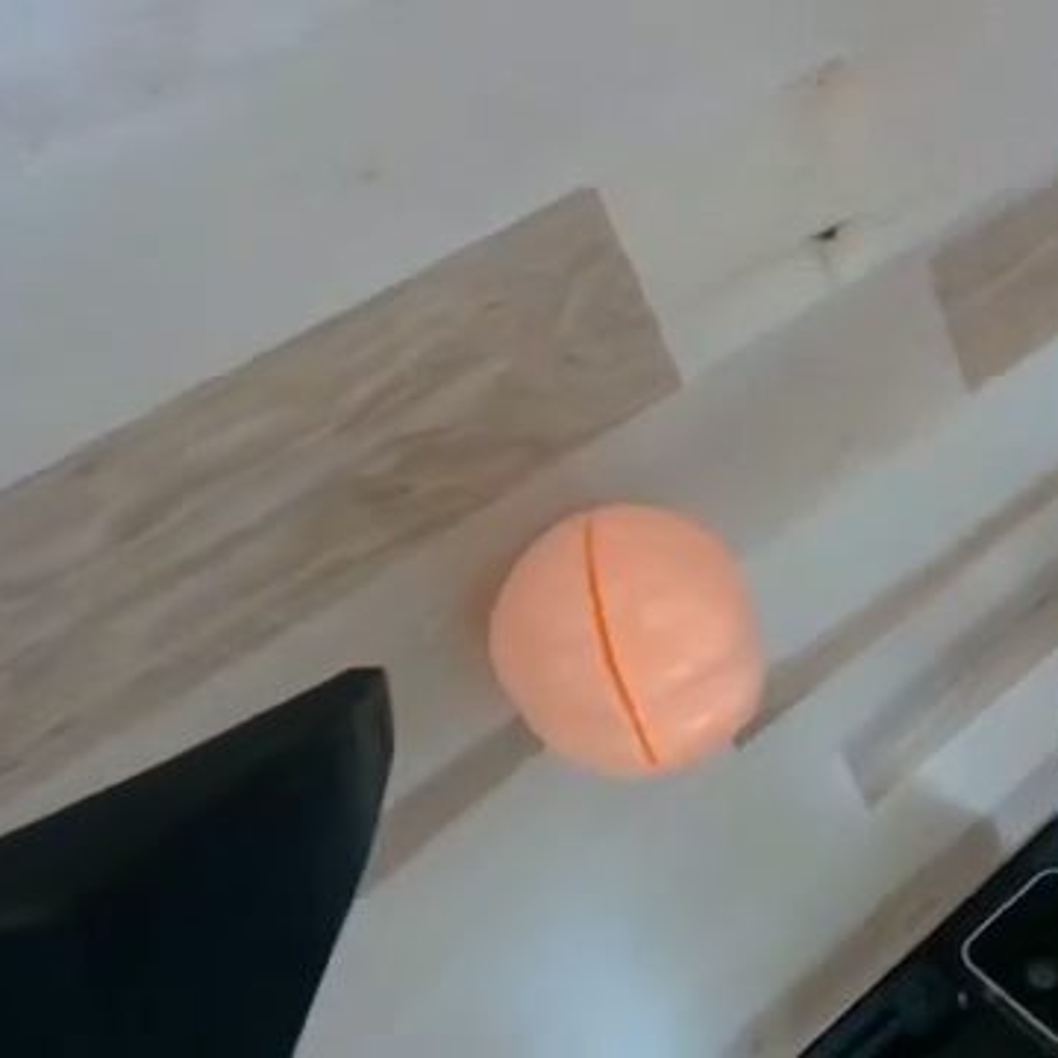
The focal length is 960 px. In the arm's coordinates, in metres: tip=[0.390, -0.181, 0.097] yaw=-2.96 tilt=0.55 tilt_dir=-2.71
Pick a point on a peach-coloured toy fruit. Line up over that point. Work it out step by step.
Peach-coloured toy fruit: at (624, 642)
Going straight down, the gripper lands at: (441, 543)
Offset right in the picture ~ 0.016 m
Offset up in the picture ~ -0.011 m
Picture right, in the arm's axes = (cos(yaw), sin(yaw)) = (cos(-2.96), sin(-2.96)) = (-0.984, -0.181)
Picture up, in the arm's axes = (-sin(yaw), cos(yaw)) = (0.181, -0.984)
Move = offset right * picture right + offset up * picture up = 0.016 * (-0.984, -0.181) + (-0.011) * (0.181, -0.984) = (-0.018, 0.008) m
Target = tip + move = (0.390, -0.181) + (-0.018, 0.008) = (0.372, -0.173) m
Length of the move = sqrt((-0.018)**2 + 0.008**2) = 0.01970 m
Already lined up (within 0.02 m)? 0.01970 < 0.02, so yes
